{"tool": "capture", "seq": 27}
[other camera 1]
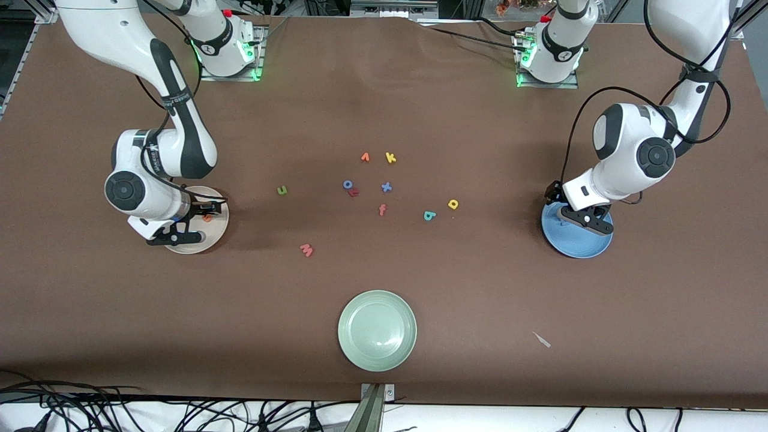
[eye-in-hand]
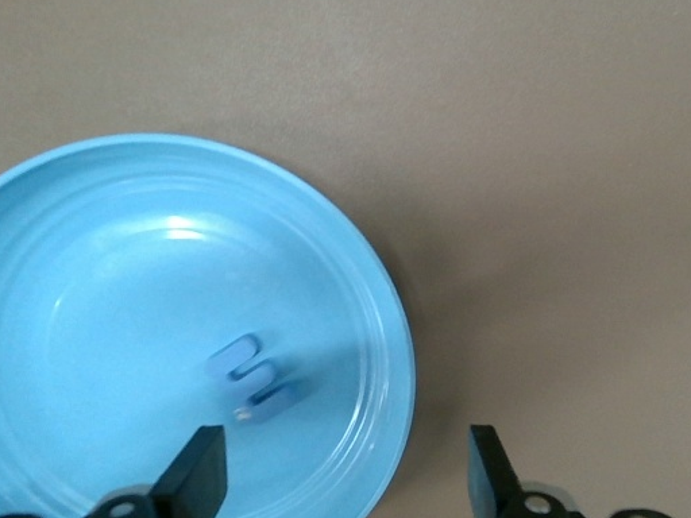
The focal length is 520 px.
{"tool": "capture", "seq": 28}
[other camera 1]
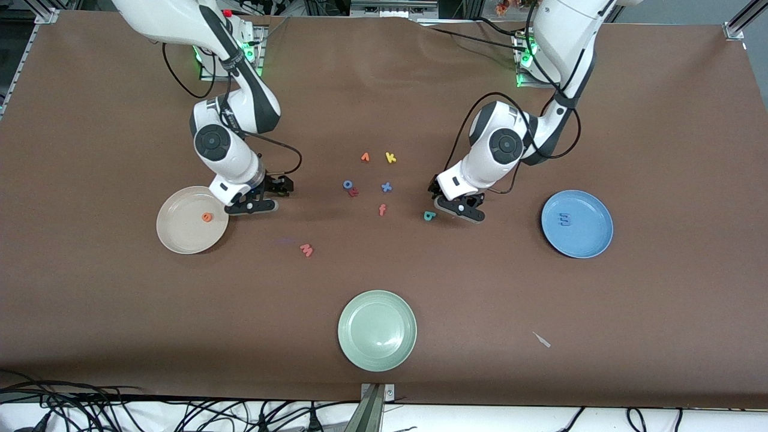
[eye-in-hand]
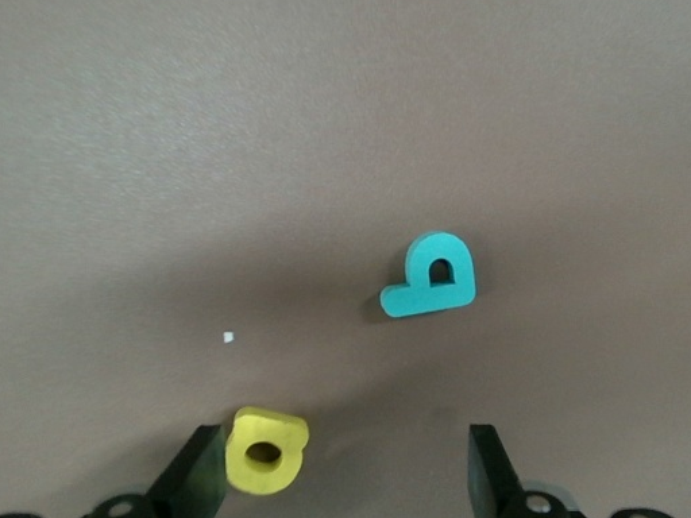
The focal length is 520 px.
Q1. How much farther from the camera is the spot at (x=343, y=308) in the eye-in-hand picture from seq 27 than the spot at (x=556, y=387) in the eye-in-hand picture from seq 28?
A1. 2.9 cm.

